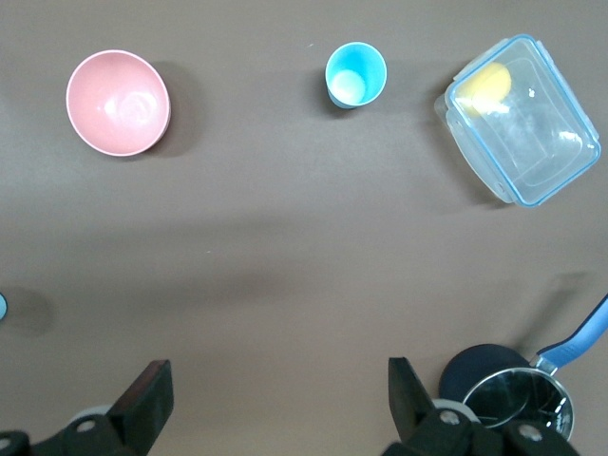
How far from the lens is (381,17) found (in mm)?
522

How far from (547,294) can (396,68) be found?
428mm

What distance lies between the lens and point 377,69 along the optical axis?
1.645 ft

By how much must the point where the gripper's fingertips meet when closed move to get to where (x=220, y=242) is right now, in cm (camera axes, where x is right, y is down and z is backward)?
(-12.1, -3.9, -40.3)

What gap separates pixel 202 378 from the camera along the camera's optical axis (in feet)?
1.97

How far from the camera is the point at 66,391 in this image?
1.971 ft

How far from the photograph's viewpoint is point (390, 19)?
52.2cm

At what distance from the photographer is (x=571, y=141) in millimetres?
504

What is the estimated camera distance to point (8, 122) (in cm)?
53.6

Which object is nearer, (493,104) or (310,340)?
(493,104)

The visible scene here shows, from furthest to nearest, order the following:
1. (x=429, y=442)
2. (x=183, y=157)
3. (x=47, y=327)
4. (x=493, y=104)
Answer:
1. (x=47, y=327)
2. (x=183, y=157)
3. (x=493, y=104)
4. (x=429, y=442)

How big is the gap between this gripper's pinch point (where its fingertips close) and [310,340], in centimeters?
44.6

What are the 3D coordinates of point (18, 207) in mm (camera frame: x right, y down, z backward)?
(-439, -33, -555)

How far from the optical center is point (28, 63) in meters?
0.53

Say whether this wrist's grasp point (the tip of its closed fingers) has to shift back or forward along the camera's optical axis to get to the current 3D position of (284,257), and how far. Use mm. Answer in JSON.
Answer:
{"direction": "forward", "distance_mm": 408}

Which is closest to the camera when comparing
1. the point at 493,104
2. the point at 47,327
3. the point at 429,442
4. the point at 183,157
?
the point at 429,442

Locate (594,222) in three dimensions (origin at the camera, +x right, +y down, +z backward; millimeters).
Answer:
(450, -11, -569)

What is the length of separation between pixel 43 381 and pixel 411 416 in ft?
2.29

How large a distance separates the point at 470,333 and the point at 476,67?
15.85 inches

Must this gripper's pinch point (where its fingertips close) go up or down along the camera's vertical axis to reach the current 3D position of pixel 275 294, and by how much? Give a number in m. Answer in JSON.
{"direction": "down", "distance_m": 0.044}

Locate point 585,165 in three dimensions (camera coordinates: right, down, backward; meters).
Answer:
(0.383, -0.087, -0.499)

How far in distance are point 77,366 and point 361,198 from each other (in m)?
0.53

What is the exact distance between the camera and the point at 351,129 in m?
0.55

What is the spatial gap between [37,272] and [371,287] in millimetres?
525

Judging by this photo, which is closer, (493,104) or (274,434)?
(493,104)

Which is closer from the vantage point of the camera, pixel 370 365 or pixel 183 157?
pixel 183 157

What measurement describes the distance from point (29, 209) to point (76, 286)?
0.14 metres
